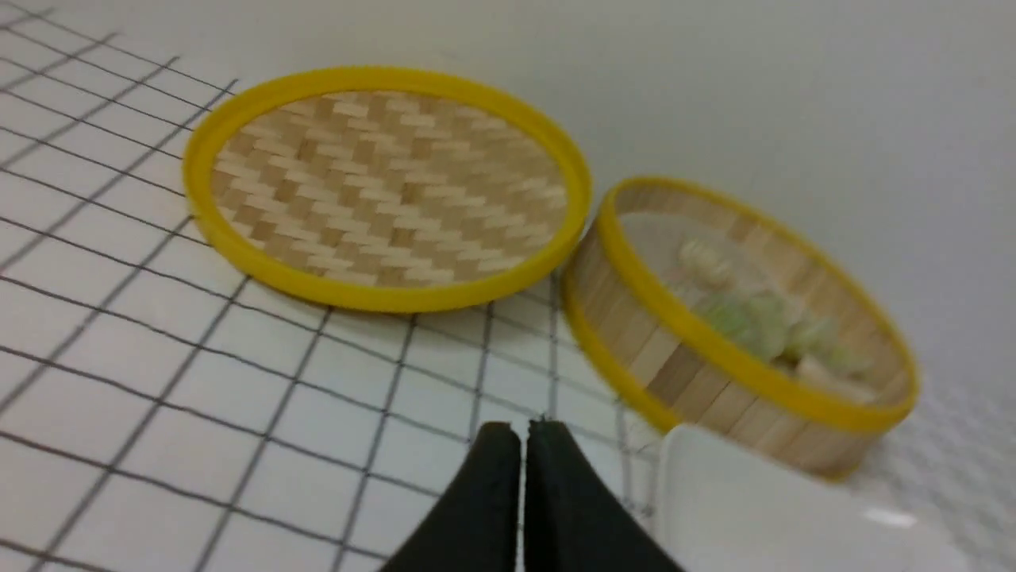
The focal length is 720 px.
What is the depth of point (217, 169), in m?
0.445
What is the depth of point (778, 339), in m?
0.498
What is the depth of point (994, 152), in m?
0.605
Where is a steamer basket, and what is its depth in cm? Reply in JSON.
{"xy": [390, 187], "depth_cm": 49.8}
